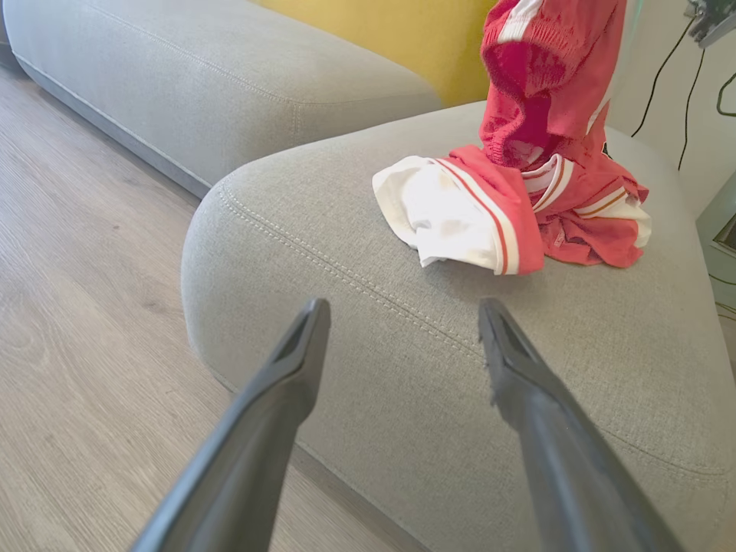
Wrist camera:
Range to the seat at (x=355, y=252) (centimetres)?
31.5 cm or so.
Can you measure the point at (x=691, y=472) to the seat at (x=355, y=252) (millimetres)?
I'd say 285 mm.
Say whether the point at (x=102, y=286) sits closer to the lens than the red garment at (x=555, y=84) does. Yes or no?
no
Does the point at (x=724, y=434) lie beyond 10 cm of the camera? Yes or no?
yes
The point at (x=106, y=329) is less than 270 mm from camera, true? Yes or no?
no
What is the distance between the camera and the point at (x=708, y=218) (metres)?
The depth is 1.036 m.
